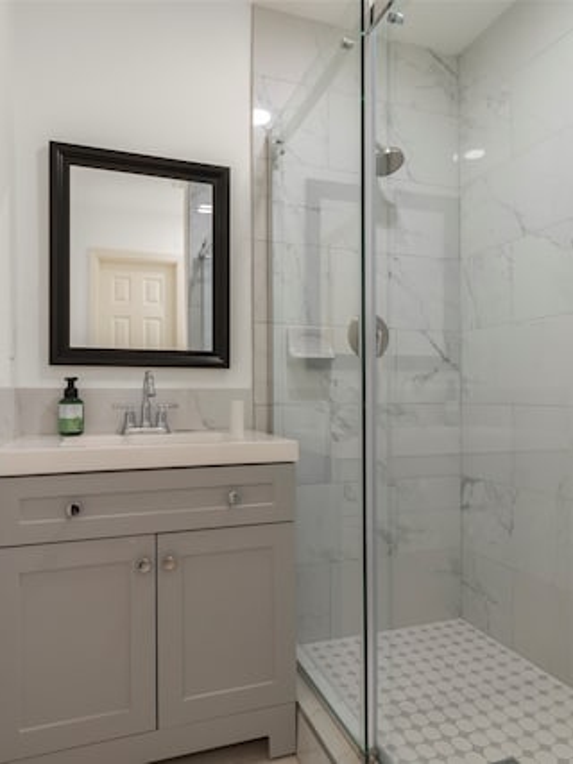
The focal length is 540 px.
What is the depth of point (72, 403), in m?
1.759
